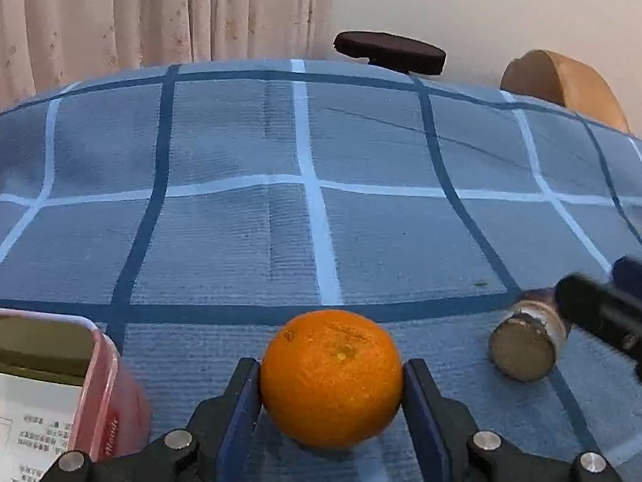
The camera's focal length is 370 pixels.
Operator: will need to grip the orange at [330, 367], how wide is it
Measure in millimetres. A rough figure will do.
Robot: Just about 43 mm.
